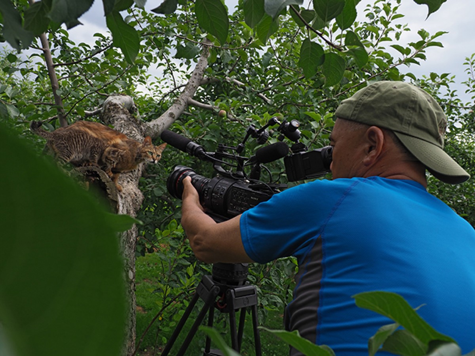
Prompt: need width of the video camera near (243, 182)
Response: Close to 19.1 cm.

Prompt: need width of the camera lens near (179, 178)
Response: Close to 9.1 cm.

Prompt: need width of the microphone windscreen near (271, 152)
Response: Close to 3.9 cm.

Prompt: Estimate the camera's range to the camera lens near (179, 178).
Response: Maybe 146.7 cm.

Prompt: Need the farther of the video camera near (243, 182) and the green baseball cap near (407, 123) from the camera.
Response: The video camera, I'd say.

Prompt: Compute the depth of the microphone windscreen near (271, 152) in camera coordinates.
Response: It's about 124.7 cm away.

